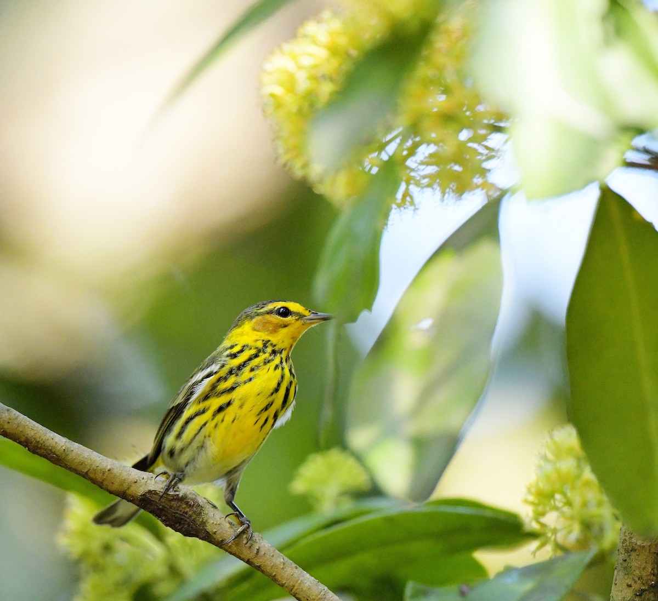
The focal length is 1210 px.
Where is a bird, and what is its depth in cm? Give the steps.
Pixel: (227, 407)
Edge pixels: (121, 525), (299, 304)
Size in pixels = sqrt((299 - 121)**2 + (525 - 304)**2) = 284 px
Real size ~ 11.0 cm
Distance = focal length * real size / size in pixels = 1210 * 11.0 / 284 = 46.9 cm
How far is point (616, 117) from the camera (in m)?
0.284
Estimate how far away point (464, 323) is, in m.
0.383
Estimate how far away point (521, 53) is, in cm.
28.9
